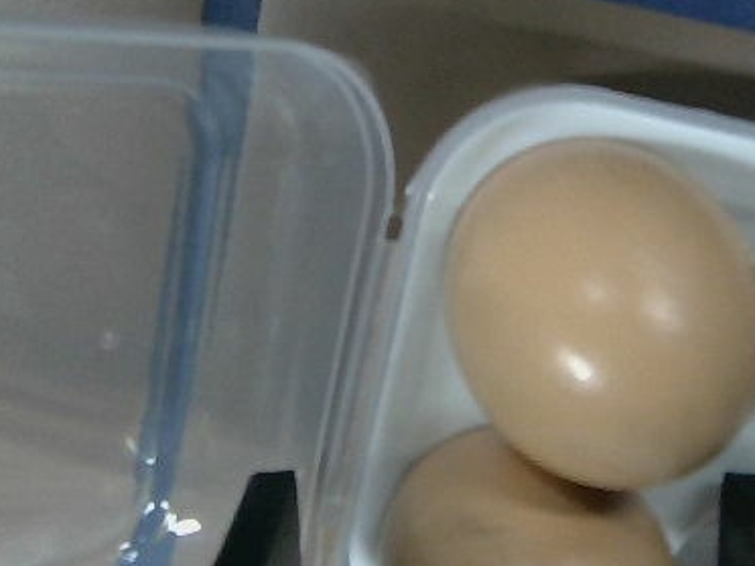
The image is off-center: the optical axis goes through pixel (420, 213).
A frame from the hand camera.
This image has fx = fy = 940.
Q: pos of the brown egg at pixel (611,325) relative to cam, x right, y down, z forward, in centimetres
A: (2.3, 1.4, 11.3)
